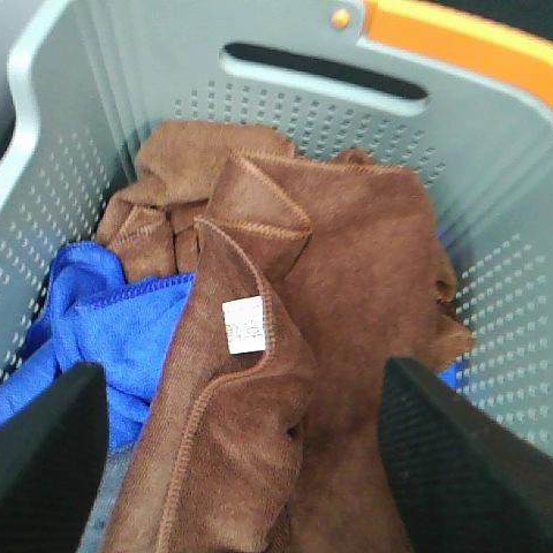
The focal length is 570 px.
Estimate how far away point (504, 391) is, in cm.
28.7
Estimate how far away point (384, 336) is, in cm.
31.9
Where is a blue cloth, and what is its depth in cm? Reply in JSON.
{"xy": [95, 323], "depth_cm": 30.4}
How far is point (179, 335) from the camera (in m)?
0.298
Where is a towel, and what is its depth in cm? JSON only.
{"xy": [336, 277], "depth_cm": 33.4}
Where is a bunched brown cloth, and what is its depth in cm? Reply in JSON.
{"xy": [169, 191], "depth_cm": 34.6}
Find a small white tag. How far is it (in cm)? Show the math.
Pixel: (244, 325)
Edge pixels: (242, 298), (249, 351)
Span in the image = √((249 - 242)² + (351 - 298)²) = 53 px
Actual span ≈ 2.5 cm
Depth = focal length × actual span / span in the image = 570 × 2.5 / 53 = 26.9 cm
